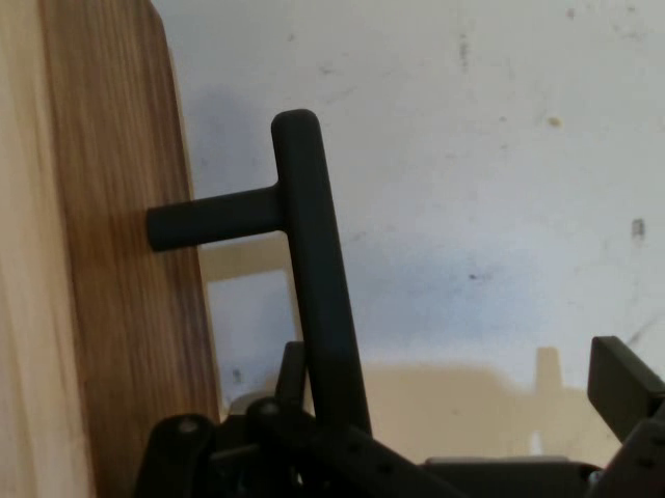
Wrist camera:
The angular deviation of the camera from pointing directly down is 10 degrees.
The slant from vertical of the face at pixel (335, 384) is 78 degrees.
